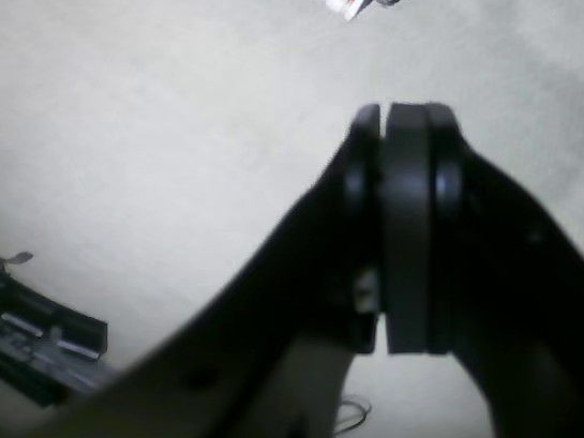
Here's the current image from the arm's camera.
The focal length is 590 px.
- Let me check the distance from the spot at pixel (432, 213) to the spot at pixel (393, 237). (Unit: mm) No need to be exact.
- 7 mm
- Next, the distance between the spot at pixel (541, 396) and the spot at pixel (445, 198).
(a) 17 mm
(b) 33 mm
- b
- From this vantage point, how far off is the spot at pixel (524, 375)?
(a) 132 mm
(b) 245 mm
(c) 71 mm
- c
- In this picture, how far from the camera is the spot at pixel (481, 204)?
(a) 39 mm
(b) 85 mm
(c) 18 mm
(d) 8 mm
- b
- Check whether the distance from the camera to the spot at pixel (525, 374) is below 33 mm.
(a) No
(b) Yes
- a
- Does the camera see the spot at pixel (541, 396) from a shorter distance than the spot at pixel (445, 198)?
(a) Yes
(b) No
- a
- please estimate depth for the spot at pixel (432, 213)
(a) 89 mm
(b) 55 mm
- a
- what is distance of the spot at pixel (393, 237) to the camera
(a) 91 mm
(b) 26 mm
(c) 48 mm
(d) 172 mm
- a
